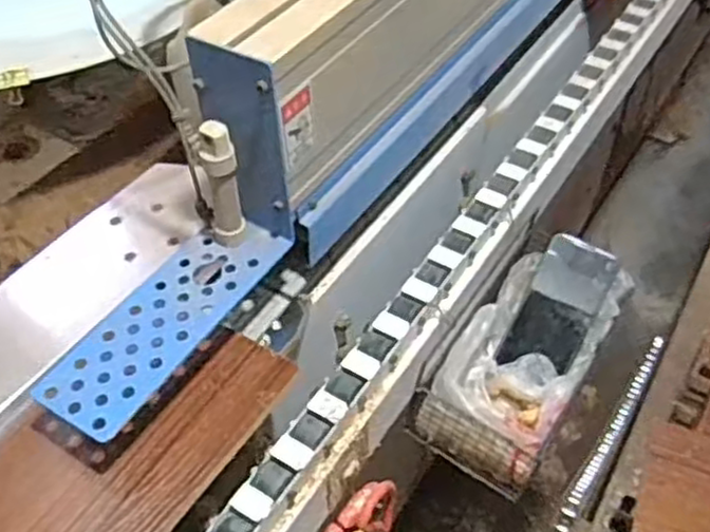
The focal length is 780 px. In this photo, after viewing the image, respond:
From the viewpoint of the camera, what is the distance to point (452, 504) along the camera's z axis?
61.00 inches

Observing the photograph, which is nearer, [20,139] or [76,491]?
[76,491]

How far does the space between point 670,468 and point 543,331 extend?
0.723ft

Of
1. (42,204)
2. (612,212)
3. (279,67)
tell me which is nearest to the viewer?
(279,67)

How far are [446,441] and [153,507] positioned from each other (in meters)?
0.313

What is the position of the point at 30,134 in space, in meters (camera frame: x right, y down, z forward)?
(-1.016, -0.412, 2.439)

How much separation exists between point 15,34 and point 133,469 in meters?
0.713

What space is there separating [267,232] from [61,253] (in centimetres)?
20.5

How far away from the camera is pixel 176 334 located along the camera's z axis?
1.993ft

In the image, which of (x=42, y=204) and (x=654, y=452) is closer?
(x=654, y=452)

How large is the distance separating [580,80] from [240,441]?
63.0cm

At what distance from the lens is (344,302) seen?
91.2cm

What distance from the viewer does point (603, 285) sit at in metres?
0.837

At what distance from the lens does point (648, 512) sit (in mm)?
634

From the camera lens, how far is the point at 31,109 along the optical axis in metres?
2.437

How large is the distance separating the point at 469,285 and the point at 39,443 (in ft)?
1.338

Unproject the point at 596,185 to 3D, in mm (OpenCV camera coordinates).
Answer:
(578, -193, 1851)

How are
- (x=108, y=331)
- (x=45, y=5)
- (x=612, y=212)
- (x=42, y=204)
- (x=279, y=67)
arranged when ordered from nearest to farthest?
(x=279, y=67) → (x=108, y=331) → (x=45, y=5) → (x=42, y=204) → (x=612, y=212)

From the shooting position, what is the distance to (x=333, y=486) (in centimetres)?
65.3

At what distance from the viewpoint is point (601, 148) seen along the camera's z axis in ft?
5.870

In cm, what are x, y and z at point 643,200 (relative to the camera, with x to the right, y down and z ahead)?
(84.1, -19.2, 225.0)

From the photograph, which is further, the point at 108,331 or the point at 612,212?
the point at 612,212

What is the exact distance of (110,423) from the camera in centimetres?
56.2
